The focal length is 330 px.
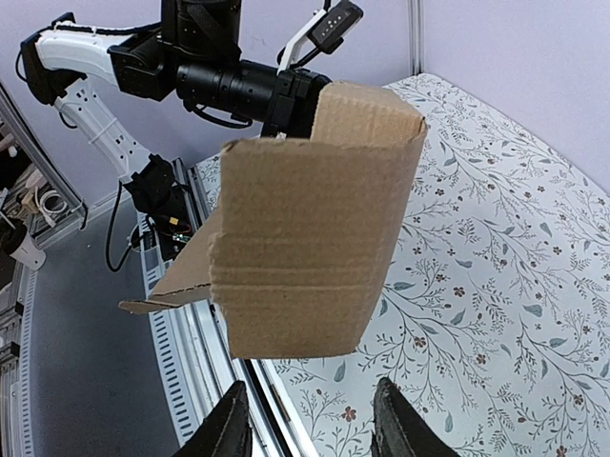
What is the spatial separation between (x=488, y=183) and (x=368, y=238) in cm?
56.2

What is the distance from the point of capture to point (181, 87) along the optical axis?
0.934ft

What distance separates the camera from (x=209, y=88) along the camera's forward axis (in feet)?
0.919

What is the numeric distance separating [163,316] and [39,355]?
327 millimetres

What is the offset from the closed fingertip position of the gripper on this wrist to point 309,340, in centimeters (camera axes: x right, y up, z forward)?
(0.0, 1.4, 1.2)

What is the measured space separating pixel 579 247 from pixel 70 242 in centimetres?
107.7

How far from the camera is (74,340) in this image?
0.482 m

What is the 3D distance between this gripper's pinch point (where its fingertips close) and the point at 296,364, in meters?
0.341

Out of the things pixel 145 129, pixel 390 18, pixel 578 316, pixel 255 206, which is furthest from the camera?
pixel 390 18

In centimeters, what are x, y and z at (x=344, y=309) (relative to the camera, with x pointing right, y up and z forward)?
(1.2, -2.7, 10.1)

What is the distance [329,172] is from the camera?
2.92 inches

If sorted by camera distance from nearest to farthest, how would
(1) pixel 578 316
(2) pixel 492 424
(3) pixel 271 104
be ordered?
(3) pixel 271 104, (2) pixel 492 424, (1) pixel 578 316

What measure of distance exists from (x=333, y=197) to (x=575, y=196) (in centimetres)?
65.3

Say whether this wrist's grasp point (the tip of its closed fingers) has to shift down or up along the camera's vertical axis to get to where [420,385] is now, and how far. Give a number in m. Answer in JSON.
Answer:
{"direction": "down", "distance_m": 0.147}

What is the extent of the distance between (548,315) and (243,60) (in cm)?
51.0

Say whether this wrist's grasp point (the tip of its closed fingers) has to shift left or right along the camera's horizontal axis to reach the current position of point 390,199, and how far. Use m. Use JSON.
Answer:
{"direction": "right", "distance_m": 0.021}

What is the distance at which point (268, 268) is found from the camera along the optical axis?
85 millimetres

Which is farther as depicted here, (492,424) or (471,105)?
(471,105)

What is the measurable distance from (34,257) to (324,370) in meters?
0.733

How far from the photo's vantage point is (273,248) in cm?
8.2

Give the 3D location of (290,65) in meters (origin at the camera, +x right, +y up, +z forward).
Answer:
(-0.014, 0.145, 0.269)

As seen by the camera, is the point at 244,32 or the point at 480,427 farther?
the point at 244,32

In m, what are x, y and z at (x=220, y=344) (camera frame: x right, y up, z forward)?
(-0.125, -0.172, 0.443)

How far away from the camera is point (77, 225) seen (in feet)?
2.264

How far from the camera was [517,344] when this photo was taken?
35.7cm

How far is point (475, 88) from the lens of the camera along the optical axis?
0.714 metres

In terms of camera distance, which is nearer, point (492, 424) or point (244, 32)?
point (492, 424)
